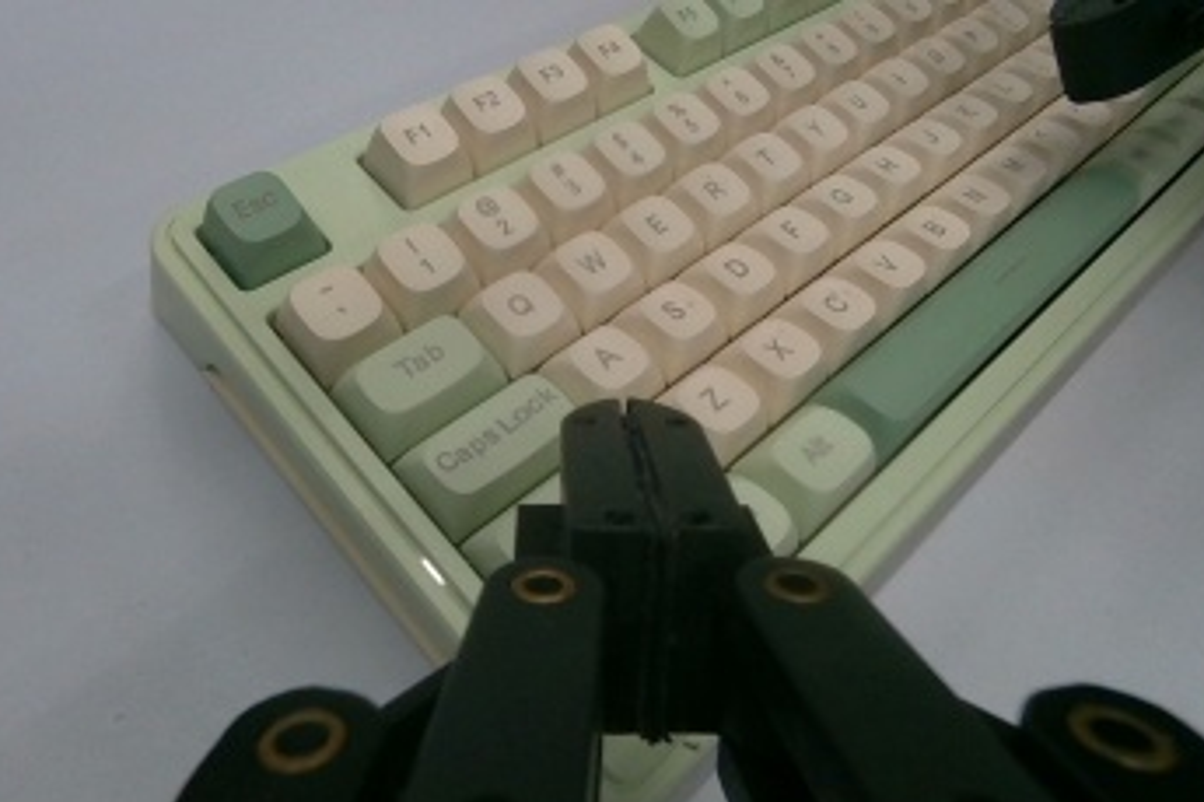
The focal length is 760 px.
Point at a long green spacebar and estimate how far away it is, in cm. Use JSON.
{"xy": [915, 365], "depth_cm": 14.8}
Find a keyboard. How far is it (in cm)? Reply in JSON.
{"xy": [775, 215], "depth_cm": 16.8}
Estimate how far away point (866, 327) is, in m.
0.15
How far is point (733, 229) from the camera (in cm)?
16.8
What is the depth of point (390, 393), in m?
0.13
